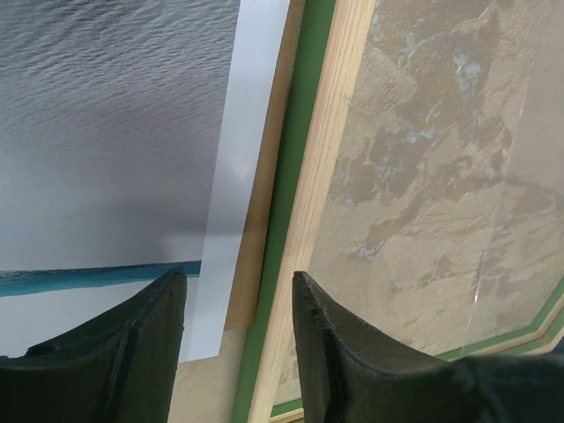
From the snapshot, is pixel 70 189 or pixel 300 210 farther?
pixel 300 210

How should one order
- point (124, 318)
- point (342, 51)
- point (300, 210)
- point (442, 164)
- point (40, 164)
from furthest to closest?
point (442, 164) > point (300, 210) > point (342, 51) > point (40, 164) > point (124, 318)

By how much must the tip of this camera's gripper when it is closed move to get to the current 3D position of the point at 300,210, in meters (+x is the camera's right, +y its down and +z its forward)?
(0.025, -0.026, 0.026)

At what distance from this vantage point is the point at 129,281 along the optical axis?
0.502 feet

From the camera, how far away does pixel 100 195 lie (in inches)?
5.13

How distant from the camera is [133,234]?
0.471ft

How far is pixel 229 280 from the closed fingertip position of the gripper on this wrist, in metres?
0.03

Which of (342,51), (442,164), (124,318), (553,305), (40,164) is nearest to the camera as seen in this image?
(124,318)

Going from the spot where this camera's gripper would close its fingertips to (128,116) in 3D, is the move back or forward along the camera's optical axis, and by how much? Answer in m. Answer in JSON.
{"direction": "back", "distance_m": 0.026}

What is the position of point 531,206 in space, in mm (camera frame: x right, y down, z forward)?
(171, -3, 269)

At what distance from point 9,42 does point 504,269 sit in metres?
0.33

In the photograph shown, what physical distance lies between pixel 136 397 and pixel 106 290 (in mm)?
80

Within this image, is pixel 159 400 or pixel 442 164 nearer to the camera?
pixel 159 400

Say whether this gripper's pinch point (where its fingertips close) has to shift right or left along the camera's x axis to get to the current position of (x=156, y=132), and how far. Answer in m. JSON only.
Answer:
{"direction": "left", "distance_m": 0.027}

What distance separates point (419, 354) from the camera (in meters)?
0.07

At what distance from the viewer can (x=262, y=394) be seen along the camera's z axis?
219 mm

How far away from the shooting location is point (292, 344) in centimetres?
22.9

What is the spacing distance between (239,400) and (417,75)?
0.21m

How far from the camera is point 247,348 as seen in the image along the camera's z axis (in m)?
0.21

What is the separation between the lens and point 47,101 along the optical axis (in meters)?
0.11

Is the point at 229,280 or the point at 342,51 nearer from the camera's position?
the point at 342,51

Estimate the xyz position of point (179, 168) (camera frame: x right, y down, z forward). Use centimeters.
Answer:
(-3.8, -1.6, 13.9)

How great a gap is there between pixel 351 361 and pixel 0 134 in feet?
0.38

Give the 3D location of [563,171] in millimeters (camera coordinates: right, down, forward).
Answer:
(188, -27, 263)

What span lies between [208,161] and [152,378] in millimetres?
79

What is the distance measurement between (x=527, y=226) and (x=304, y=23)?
0.23m

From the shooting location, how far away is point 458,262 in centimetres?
26.5
